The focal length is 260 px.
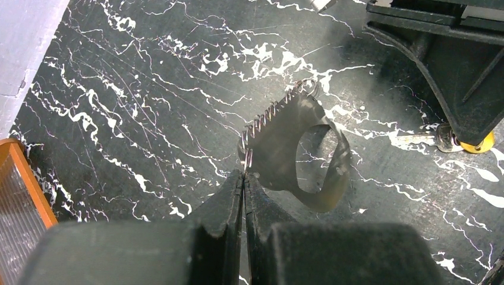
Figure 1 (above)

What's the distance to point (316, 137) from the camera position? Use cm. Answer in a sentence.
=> Along the camera's viewing axis, point (316, 137) is 26.4 centimeters out.
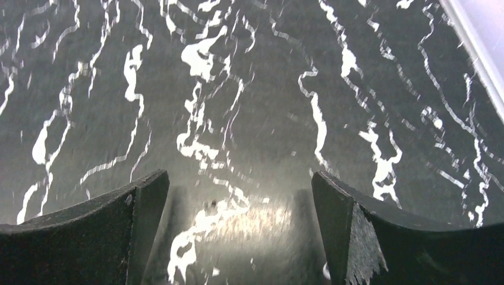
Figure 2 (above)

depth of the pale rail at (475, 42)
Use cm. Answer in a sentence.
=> The z-distance from the camera to the pale rail at (475, 42) is 23.3 centimeters.
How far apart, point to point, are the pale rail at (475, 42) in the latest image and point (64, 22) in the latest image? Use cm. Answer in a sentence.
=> The actual distance between the pale rail at (475, 42) in the latest image and point (64, 22) in the latest image is close to 37.0 centimeters.
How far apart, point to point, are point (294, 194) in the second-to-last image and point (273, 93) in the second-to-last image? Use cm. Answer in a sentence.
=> The vector from point (294, 194) in the second-to-last image to point (273, 93) in the second-to-last image has a length of 11.2 centimeters.
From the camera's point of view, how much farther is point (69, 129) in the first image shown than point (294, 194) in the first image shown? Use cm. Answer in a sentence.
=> Taking point (294, 194) in the first image shown as the reference, point (69, 129) in the first image shown is farther away by 16.6 centimeters.
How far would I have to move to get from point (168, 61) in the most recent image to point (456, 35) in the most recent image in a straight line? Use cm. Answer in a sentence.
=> Point (168, 61) in the most recent image and point (456, 35) in the most recent image are 26.2 centimeters apart.
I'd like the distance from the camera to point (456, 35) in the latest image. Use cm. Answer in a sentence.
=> The depth of point (456, 35) in the latest image is 23.7 centimeters.
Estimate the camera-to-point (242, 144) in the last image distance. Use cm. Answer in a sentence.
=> The camera sees point (242, 144) in the last image at a depth of 18.5 centimeters.
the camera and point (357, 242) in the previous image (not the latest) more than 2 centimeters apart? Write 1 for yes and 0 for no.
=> 1
